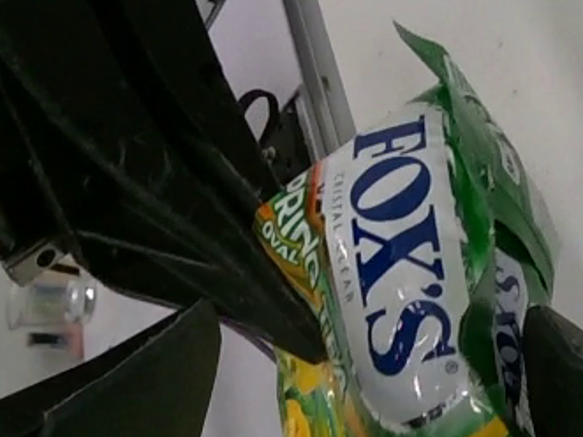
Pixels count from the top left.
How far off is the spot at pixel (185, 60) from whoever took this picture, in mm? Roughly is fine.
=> 187mm
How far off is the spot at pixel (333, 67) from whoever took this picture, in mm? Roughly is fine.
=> 566mm
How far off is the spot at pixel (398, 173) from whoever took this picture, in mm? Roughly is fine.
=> 160mm
